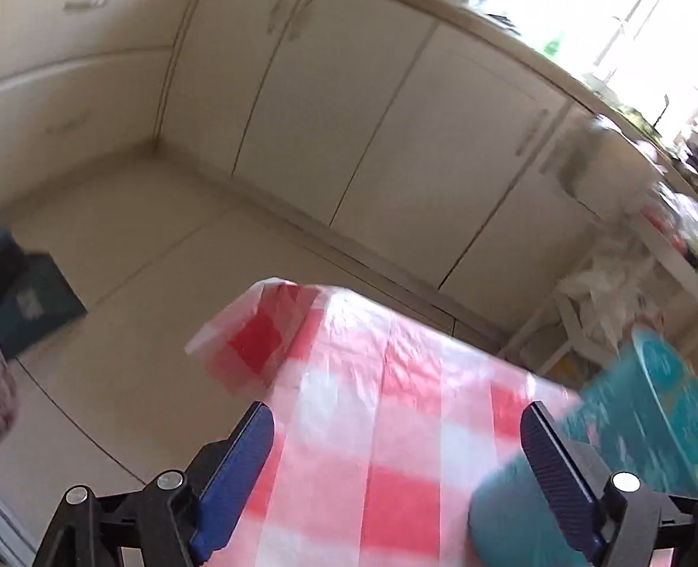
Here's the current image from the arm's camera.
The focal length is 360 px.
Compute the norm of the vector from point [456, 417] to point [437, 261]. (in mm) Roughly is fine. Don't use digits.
Seven hundred eighty-two millimetres
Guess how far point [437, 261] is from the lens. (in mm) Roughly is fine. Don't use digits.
One thousand fourteen millimetres
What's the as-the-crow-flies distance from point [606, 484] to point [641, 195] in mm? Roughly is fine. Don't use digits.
Seven hundred ninety-five millimetres
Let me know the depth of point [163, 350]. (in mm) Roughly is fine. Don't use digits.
Six hundred seventy-four millimetres
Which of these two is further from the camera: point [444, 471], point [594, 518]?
Point [444, 471]
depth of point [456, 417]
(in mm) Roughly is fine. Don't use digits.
Two hundred sixty-nine millimetres
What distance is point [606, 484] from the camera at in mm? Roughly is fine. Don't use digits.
Fifty-nine millimetres
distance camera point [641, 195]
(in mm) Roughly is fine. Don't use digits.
Five hundred seventy-four millimetres
